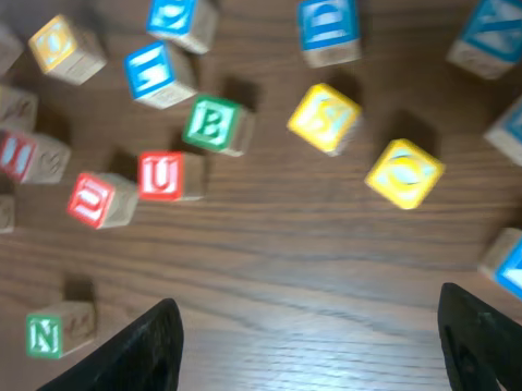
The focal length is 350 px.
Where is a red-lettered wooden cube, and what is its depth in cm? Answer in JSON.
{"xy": [170, 171], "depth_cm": 22.5}
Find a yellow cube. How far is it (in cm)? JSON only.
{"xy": [405, 173], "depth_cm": 19.3}
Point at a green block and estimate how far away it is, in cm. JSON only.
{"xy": [211, 125], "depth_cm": 21.8}
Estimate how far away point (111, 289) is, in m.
0.27
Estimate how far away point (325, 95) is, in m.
0.20
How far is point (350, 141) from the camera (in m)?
0.23
